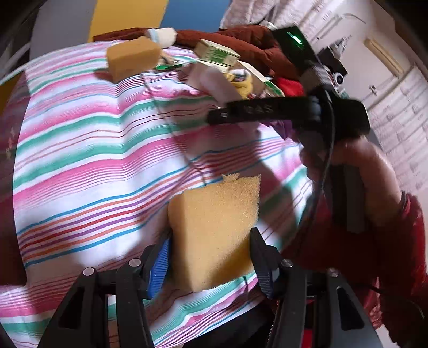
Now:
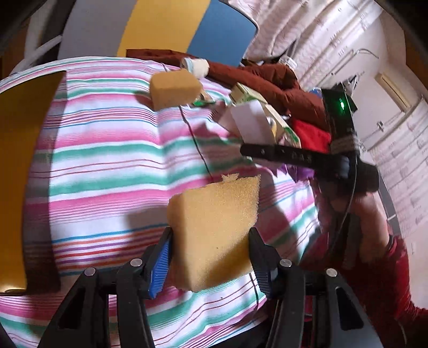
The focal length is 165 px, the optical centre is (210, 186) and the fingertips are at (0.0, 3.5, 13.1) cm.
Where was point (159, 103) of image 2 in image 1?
[117, 74]
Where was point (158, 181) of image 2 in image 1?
[112, 150]
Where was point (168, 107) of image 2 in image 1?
[129, 77]
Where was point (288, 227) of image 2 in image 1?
[280, 187]
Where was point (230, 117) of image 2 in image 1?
[196, 74]
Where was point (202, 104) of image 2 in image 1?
[166, 68]
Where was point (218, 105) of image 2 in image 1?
[186, 67]
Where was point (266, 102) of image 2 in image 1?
[240, 58]
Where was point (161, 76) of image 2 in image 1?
[116, 47]
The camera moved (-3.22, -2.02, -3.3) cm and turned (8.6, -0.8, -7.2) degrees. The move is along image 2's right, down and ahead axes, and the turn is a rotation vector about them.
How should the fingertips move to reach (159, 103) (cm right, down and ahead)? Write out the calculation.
In image 1: (117, 74)
Lens distortion: too large to triangulate
Estimated depth ≈ 22.5 cm
Right of the camera ≈ -8.0 cm
Down from the camera ≈ -13.0 cm
Offset = (right, down, depth) - fingertips = (-8.0, -13.0, 22.5) - (0.0, 3.5, 13.1) = (-8.0, -16.5, 9.4) cm
Between the fingers? no
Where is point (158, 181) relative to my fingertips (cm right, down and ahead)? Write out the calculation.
In image 1: (112, 150)
Lens distortion: too large to triangulate
Estimated depth ≈ 17.4 cm
Right of the camera ≈ -5.7 cm
Down from the camera ≈ -0.5 cm
Offset = (right, down, depth) - fingertips = (-5.7, -0.5, 17.4) - (0.0, 3.5, 13.1) = (-5.7, -4.0, 4.3) cm
Between the fingers? no
